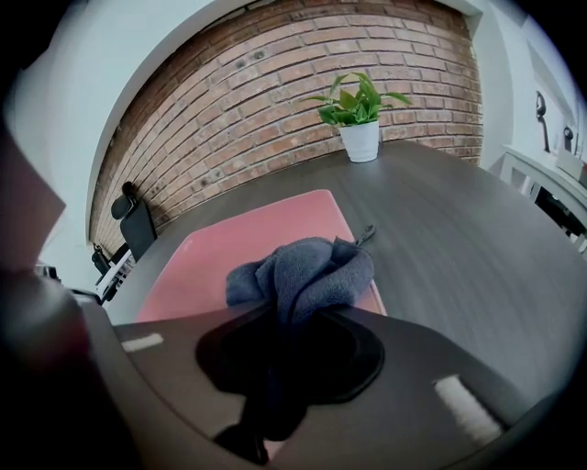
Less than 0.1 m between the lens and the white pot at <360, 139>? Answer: no
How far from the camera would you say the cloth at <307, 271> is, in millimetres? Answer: Around 97 mm.
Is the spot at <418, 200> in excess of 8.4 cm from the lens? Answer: yes
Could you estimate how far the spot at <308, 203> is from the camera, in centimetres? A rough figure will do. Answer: Looks like 24 cm.
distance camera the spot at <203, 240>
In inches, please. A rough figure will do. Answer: Estimated at 11 in.
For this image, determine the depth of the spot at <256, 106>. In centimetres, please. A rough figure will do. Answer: 39 cm.
